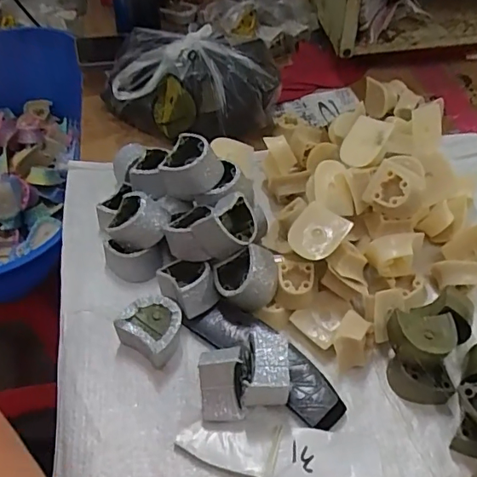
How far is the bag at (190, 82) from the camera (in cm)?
60.5
